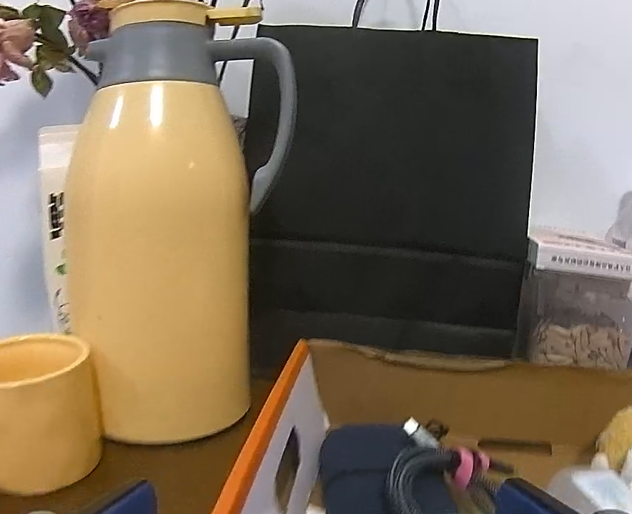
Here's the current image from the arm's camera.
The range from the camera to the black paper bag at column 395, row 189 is 18.0 in.
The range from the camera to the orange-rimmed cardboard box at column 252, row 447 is 8.6 in.
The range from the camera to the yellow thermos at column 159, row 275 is 13.2 in.
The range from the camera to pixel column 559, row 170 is 21.2 in.
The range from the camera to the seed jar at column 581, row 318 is 17.3 in.
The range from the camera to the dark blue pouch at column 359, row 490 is 10.2 in.
